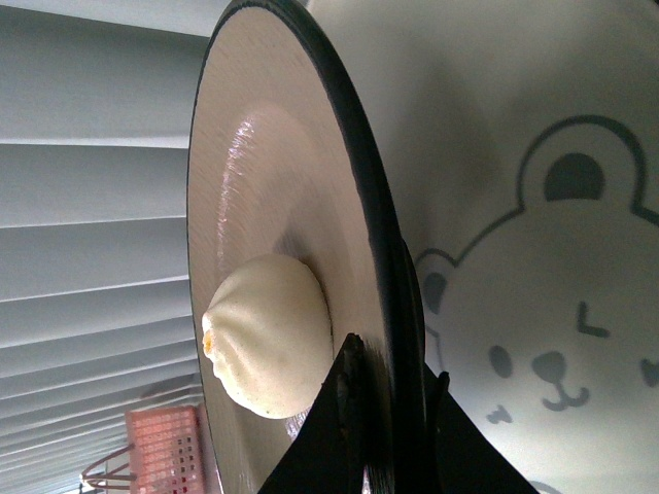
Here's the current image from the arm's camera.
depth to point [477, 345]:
138 mm
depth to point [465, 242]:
140 mm
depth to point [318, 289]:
146 mm
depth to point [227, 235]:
223 mm
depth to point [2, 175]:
352 mm
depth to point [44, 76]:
280 mm
